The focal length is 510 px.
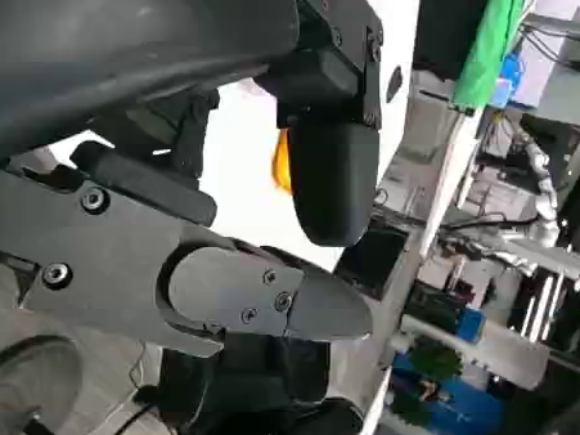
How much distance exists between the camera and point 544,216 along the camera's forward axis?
2.37 meters

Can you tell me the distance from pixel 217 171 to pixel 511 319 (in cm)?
501.9

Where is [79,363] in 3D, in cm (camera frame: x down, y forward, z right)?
(38.8, 138.4, -56.0)

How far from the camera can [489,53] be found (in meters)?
0.94

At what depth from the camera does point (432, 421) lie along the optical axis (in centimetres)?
481.1

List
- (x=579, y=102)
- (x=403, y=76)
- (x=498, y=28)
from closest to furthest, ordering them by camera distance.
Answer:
(x=403, y=76) < (x=498, y=28) < (x=579, y=102)

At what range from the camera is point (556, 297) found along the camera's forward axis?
15.354ft

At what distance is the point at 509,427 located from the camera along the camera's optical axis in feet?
15.24

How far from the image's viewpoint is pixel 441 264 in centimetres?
481.2

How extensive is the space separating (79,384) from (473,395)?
4236 millimetres

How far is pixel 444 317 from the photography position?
15.802 ft

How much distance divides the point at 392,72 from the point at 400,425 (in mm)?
4787

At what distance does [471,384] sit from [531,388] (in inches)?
20.77

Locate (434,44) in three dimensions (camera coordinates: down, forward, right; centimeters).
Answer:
(-35.1, 99.5, 29.1)

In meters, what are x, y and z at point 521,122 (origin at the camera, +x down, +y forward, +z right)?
(-0.526, 2.736, 1.285)

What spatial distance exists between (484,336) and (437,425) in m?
0.94

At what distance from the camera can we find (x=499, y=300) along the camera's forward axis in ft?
16.00

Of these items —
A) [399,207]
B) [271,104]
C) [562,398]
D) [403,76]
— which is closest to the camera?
[271,104]

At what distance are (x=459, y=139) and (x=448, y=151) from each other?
4.6 cm

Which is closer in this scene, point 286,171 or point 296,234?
point 286,171

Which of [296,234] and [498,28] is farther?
[498,28]

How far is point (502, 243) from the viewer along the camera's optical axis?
2.49m

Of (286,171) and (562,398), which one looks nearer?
(286,171)
